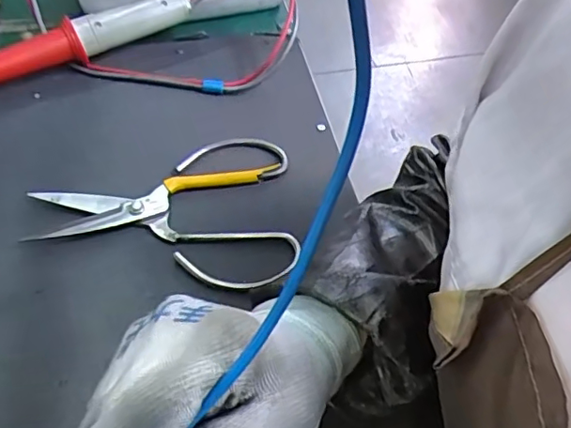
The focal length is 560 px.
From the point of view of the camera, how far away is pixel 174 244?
412mm

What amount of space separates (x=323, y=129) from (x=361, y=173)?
3.065 ft

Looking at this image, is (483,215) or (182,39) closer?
(483,215)

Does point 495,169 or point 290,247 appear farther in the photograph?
point 290,247

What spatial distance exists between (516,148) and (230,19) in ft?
1.498

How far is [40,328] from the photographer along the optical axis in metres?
0.370

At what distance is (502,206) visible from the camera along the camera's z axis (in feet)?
0.670

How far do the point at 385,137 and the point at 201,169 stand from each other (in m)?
1.144

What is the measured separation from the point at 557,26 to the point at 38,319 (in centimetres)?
34.3

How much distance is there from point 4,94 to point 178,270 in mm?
250

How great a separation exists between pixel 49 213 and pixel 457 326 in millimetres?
320

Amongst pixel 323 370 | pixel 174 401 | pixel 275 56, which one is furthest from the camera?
pixel 275 56

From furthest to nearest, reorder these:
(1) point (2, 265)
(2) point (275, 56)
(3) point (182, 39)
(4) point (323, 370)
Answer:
(3) point (182, 39) > (2) point (275, 56) > (1) point (2, 265) > (4) point (323, 370)

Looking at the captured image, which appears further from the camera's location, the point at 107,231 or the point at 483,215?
the point at 107,231

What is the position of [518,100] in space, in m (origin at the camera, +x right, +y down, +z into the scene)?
(0.088, -0.043, 0.207)

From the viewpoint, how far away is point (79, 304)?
0.381 m

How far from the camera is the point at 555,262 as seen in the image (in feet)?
0.613

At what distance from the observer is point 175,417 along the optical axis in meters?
0.177

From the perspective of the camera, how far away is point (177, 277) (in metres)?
0.399

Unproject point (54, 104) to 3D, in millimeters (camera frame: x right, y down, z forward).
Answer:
(-211, -100, 518)

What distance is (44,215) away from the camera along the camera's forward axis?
42.2 centimetres

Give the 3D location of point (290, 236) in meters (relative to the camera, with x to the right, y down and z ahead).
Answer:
(0.004, 0.017, 0.412)

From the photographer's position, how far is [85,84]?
0.526m
